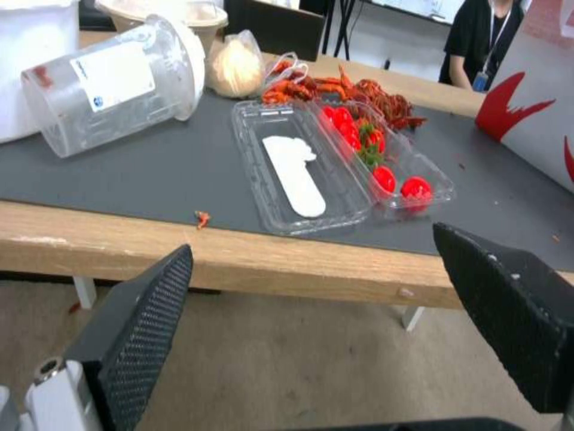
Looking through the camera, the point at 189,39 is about 0.298 m away.
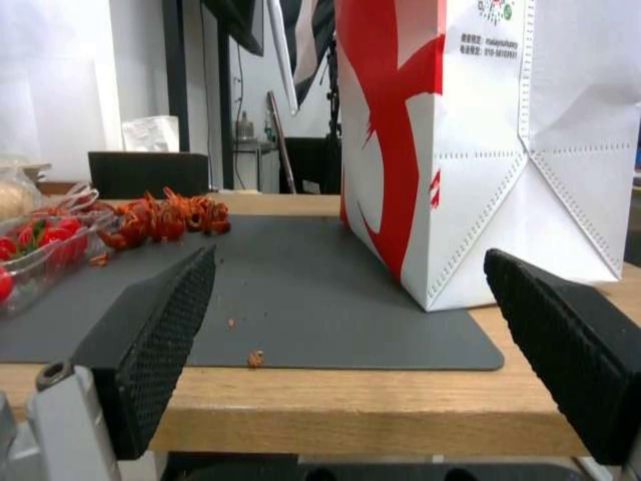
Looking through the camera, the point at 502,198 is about 0.261 m away.
